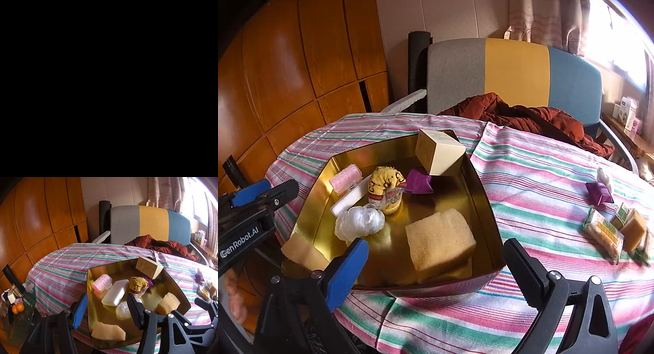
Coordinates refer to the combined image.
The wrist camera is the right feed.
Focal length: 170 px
Question: Check whether the width of the big sponge at (x=440, y=239) is under 3.1 centimeters. True or false?
Answer: False

Question: What's the straight distance from the purple pouch at (x=419, y=181) over to the big sponge at (x=440, y=239) (centimetres)? Round it. Leave out the unit.
Answer: 12

Question: Tell which is farther away: the big sponge at (x=440, y=239) or the striped tablecloth at (x=531, y=190).
Answer: striped tablecloth

Question: what's the real distance the striped tablecloth at (x=531, y=190) to the pink roller at (x=346, y=176)
I need it in centimetres. Round it. Leave out the unit.
Answer: 34

